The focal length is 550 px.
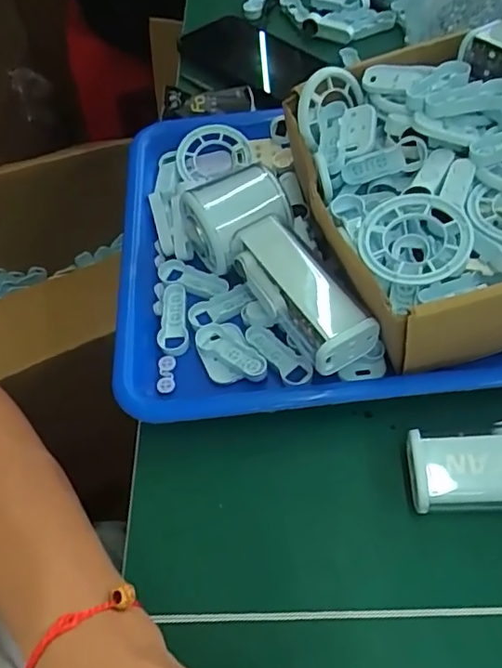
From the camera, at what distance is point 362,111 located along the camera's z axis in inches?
13.40

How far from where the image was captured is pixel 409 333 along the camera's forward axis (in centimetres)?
27.1

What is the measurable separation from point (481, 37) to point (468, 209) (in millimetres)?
115

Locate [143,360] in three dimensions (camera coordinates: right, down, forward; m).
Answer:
(-0.064, 0.016, 0.333)

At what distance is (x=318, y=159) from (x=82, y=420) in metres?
0.314

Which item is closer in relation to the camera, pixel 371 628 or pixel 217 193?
pixel 371 628

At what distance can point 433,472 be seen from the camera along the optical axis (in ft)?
0.902

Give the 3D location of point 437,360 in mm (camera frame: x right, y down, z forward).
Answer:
(102, 14, 303)

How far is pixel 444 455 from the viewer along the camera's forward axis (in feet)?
0.909

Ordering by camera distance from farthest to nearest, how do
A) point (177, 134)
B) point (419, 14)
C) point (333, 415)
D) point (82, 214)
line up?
point (82, 214) → point (419, 14) → point (177, 134) → point (333, 415)

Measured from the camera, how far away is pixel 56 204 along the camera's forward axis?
80.3cm

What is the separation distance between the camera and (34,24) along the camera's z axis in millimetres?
1017

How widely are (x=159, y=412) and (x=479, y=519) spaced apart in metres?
0.175

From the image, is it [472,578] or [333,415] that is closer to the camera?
[472,578]

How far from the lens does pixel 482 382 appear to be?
0.965 ft

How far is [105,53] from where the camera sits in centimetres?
98.3

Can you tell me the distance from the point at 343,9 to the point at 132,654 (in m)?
0.538

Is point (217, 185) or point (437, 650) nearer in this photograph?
point (437, 650)

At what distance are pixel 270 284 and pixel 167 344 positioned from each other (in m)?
0.077

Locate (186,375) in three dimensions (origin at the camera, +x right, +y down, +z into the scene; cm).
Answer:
(-4.0, 2.6, 34.3)

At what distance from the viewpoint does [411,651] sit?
26.1 centimetres

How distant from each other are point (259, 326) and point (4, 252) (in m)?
0.640

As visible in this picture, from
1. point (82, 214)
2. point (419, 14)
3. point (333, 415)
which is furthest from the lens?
point (82, 214)
